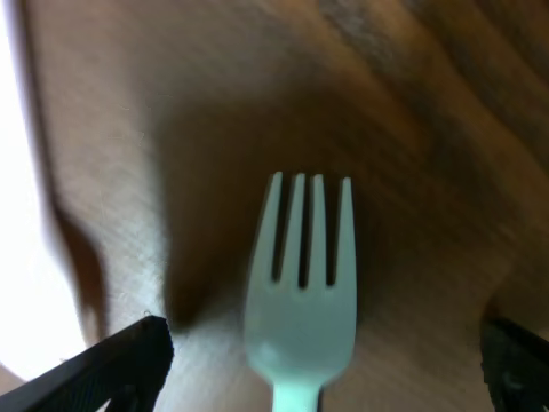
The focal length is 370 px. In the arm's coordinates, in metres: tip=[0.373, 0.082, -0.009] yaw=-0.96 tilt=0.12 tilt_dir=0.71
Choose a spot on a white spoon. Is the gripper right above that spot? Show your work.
White spoon: pixel (17, 302)
Spot straight below the gripper: (319, 338)
Error right in the picture ≈ -0.072 m
Error up in the picture ≈ 0.012 m
Picture right, in the arm's axes = (cos(yaw), sin(yaw)) = (cos(-0.96), sin(-0.96)) = (0.574, -0.819)
Picture up, in the arm's axes = (-sin(yaw), cos(yaw)) = (0.819, 0.574)
Move = error right × picture right + error up × picture up = -0.072 × (0.574, -0.819) + 0.012 × (0.819, 0.574) = (-0.032, 0.066) m
New position = tip + move = (0.373, 0.082) + (-0.032, 0.066) = (0.341, 0.148) m
Length of the move = √((-0.032)² + 0.066²) = 0.073 m
Lined up (within 0.02 m)? 0.073 ≥ 0.02, so no
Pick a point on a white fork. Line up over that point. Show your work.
White fork: pixel (300, 319)
Spot straight below the gripper: (319, 338)
Error right in the picture ≈ -0.004 m
Error up in the picture ≈ 0.011 m
Picture right, in the arm's axes = (cos(yaw), sin(yaw)) = (cos(-0.96), sin(-0.96)) = (0.574, -0.819)
Picture up, in the arm's axes = (-sin(yaw), cos(yaw)) = (0.819, 0.574)
Move = error right × picture right + error up × picture up = -0.004 × (0.574, -0.819) + 0.011 × (0.819, 0.574) = (0.007, 0.010) m
New position = tip + move = (0.373, 0.082) + (0.007, 0.010) = (0.380, 0.092) m
Length of the move = √(0.007² + 0.010²) = 0.012 m
Lined up before moving (within 0.02 m)? 0.012 < 0.02, so yes
